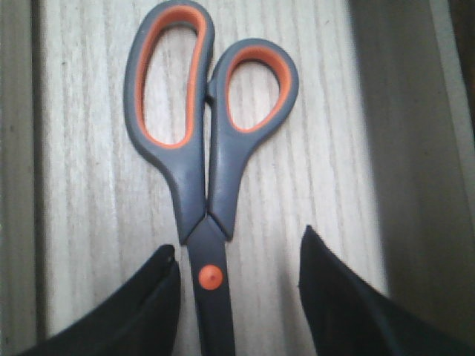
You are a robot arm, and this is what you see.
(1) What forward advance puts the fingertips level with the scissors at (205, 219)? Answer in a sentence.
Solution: Along the gripper's pointing direction, the scissors at (205, 219) lies ahead of the fingertips by 0.034 m.
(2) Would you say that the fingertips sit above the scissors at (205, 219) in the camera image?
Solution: No.
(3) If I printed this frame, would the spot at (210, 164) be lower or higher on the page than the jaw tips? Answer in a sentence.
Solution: In the frame, the spot at (210, 164) appears higher than the jaw tips.
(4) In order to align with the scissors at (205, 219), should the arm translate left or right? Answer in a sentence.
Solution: To line up with the scissors at (205, 219), the gripper must shift left.
